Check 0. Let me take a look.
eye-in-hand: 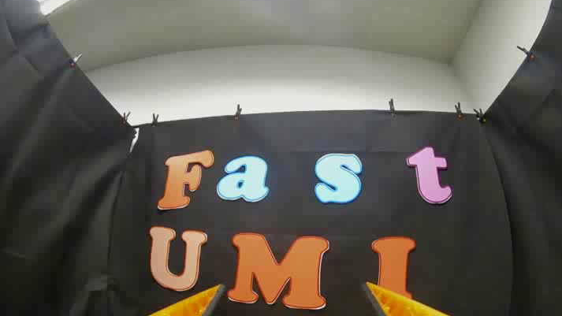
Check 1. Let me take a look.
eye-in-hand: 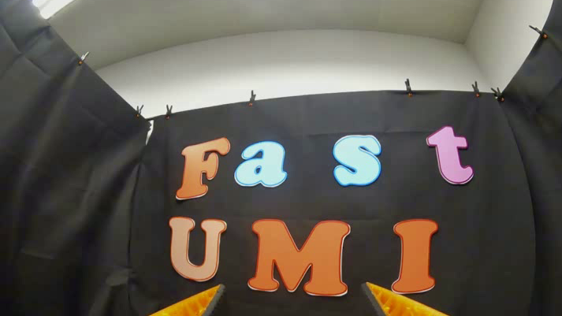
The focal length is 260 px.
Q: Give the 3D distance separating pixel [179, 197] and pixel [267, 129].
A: about 22.0 inches
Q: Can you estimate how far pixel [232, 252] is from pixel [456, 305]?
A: about 34.0 inches
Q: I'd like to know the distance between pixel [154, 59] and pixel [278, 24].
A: about 58.6 inches
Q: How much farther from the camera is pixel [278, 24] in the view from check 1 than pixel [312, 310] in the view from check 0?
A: 60.9 inches
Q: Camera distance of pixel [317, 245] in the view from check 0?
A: about 33.6 inches
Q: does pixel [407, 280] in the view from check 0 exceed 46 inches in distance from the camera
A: no
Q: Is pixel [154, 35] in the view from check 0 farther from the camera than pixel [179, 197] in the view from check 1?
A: yes
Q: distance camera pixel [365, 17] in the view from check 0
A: about 79.7 inches
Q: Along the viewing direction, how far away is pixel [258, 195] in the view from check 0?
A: about 40.7 inches
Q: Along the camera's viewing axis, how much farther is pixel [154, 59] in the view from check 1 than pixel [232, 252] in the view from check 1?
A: about 65.8 inches
